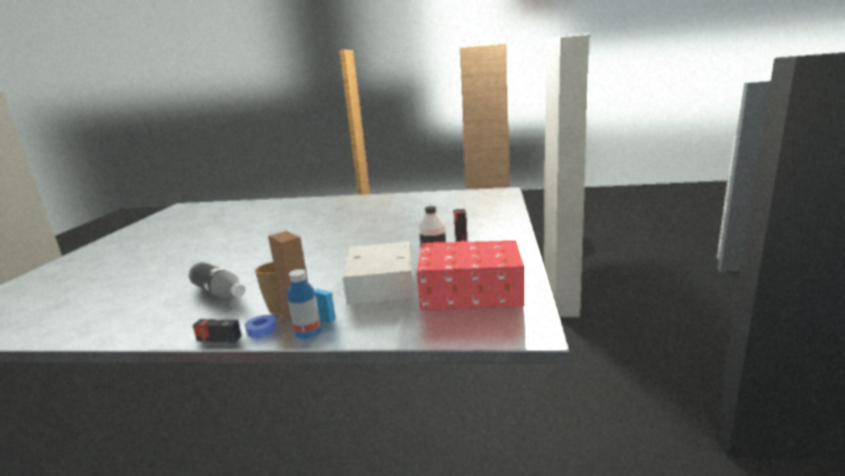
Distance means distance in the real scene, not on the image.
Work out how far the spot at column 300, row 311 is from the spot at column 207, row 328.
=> 19.8 centimeters
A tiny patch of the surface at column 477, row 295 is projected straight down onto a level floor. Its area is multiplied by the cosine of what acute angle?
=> 90°
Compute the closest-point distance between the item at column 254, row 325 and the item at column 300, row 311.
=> 4.8 centimeters
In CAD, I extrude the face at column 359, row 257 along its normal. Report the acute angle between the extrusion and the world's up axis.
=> 1°
